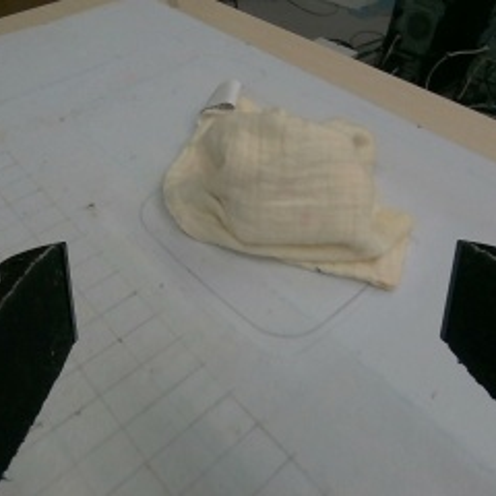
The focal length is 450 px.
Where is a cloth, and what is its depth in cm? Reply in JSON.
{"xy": [269, 184], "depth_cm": 23.6}
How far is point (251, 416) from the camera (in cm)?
20.3
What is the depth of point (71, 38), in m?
0.471
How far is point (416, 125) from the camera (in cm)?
35.7
